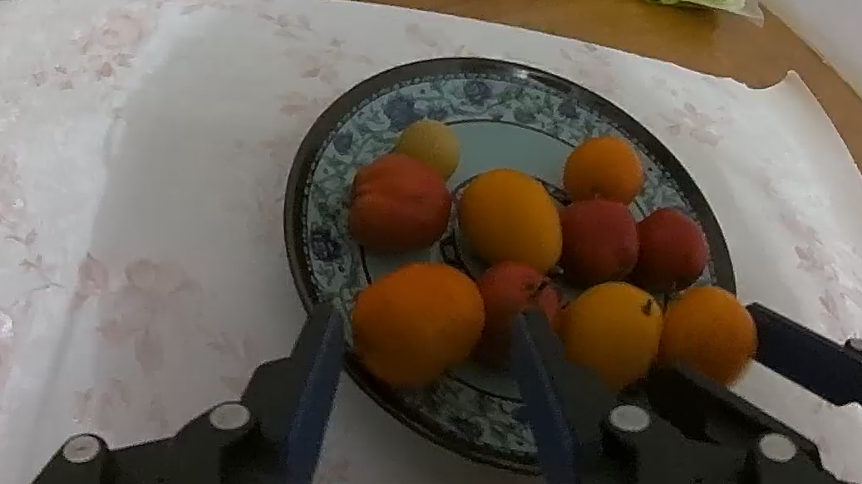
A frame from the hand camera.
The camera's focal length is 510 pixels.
hey, quick one: if someone slid the orange at pixel column 415, row 320 over to the blue-patterned plate at pixel column 512, row 114, would it be getting closer to the camera or farther from it?
Answer: Farther
Does the orange at pixel column 415, row 320 measure narrower than 2 centimetres?
Answer: No
To get the orange at pixel column 415, row 320 to the blue-patterned plate at pixel column 512, row 114, which way does it have to go in the frame: down or up?
Answer: Up
